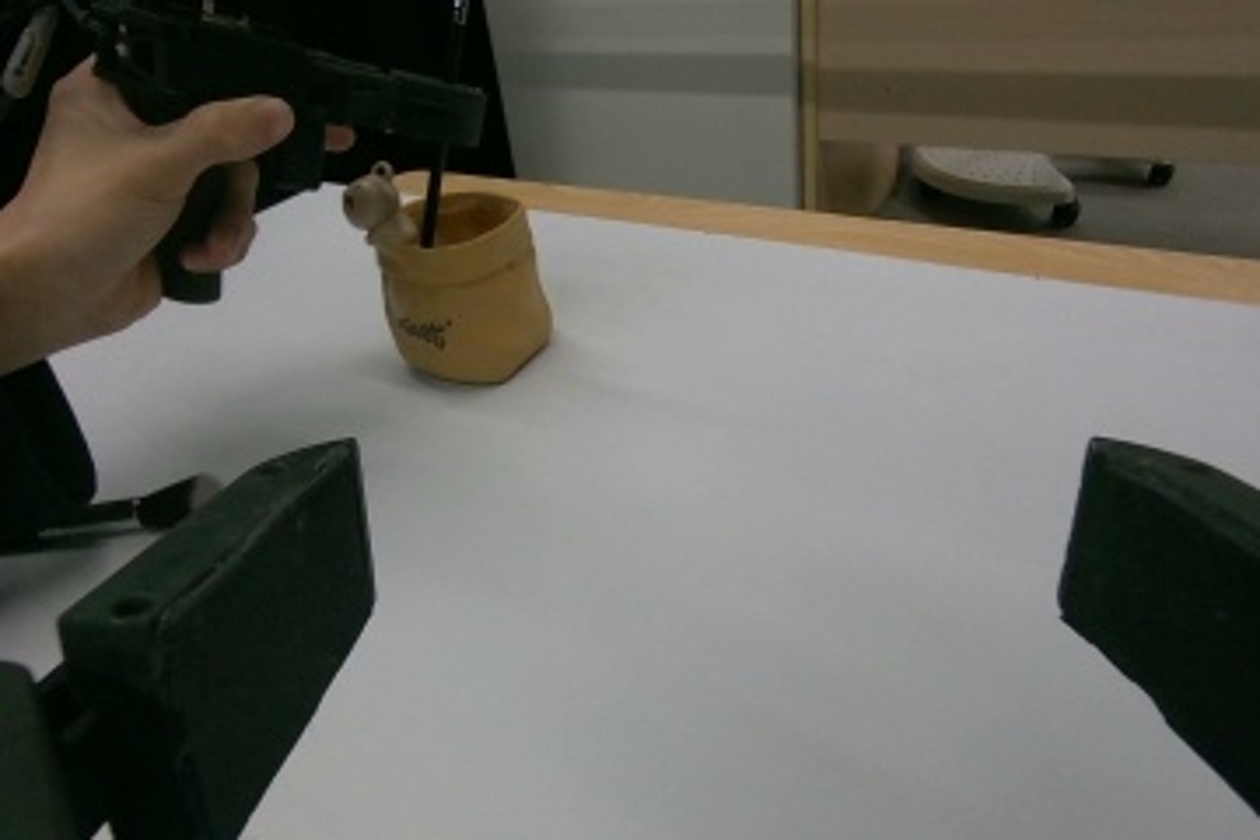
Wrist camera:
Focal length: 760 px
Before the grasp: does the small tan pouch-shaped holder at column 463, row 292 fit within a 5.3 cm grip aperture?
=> no
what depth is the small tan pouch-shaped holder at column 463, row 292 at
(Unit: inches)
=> about 14.0 in
